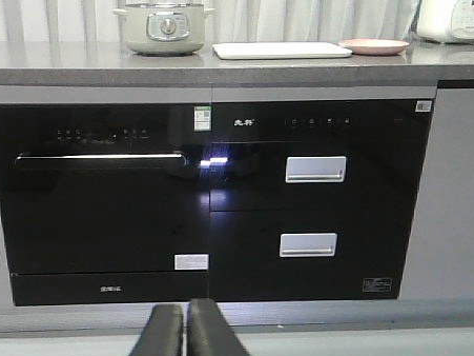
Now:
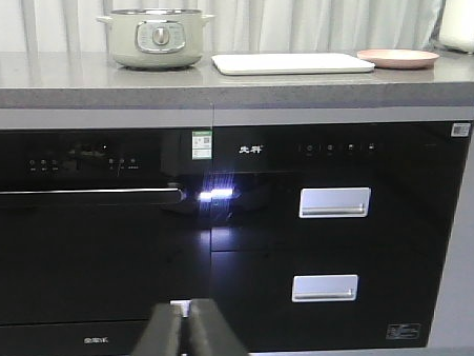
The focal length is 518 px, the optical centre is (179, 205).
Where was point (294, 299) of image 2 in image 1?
[282, 254]
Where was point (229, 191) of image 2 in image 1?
[225, 159]
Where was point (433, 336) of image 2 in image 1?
[403, 289]
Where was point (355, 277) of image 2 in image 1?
[334, 235]
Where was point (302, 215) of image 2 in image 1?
[287, 180]
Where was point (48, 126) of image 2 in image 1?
[73, 101]
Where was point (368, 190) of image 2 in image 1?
[344, 158]
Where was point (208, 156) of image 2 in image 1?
[207, 128]
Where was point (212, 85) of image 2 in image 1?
[212, 67]
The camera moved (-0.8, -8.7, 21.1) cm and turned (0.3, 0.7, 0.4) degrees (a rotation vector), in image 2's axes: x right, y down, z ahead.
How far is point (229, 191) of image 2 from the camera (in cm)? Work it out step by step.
In image 1: (225, 159)
Lens distortion: small
With the camera's turn undone = (225, 159) rotated by (-0.3, -0.7, -0.4) degrees = (218, 161)
Disparity in y = 161 - 191 = -30 px
Pixels from centre = 161 - 205 = -44 px
Depth = (focal length * move down - pixels from centre * move ahead) / disparity = (518 * (-8.7) - (-44) * 21.1) / (-30) = (-4506.6 - (-928.4)) / (-30) = -3578.2 / (-30) = 119.3 cm
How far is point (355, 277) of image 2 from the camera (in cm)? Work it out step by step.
In image 1: (334, 235)
Lens distortion: small
With the camera's turn undone = (334, 235) rotated by (-0.3, -0.7, -0.4) degrees = (327, 237)
Disparity in y = 237 - 277 = -40 px
Pixels from centre = 237 - 205 = 32 px
Depth = (focal length * move down - pixels from centre * move ahead) / disparity = (518 * (-8.7) - 32 * 21.1) / (-40) = (-4506.6 - 675.2) / (-40) = -5181.8 / (-40) = 129.5 cm
